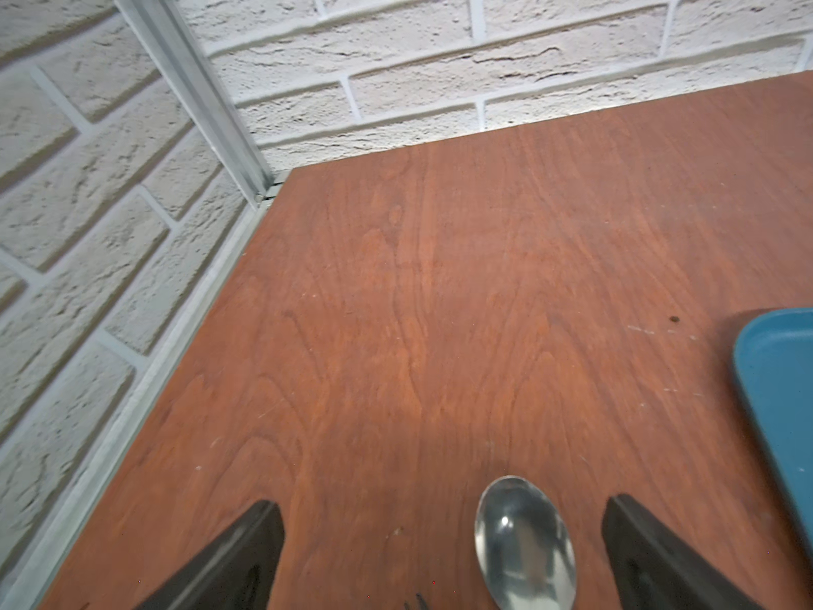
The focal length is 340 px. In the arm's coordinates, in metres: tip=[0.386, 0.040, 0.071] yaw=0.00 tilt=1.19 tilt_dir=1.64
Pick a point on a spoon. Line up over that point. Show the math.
Spoon: at (526, 555)
Going straight down, the gripper lands at: (471, 534)
Offset right in the image ≈ 0.020 m
Offset up in the image ≈ -0.007 m
Image right, in the arm's axes = (cos(yaw), sin(yaw)) = (cos(0.00), sin(0.00)) = (1.000, 0.000)
Image up, in the arm's axes = (-sin(yaw), cos(yaw)) = (0.000, 1.000)
Move = offset right * image right + offset up * image up = 0.020 * (1.000, 0.000) + (-0.007) * (0.000, 1.000) = (0.020, -0.007) m
Goal = tip + move = (0.386, 0.040) + (0.020, -0.007) = (0.406, 0.033) m
Distance to move = sqrt(0.020^2 + (-0.007)^2) = 0.021 m
Lined up to begin with (within 0.02 m)? 0.021 >= 0.02, so no
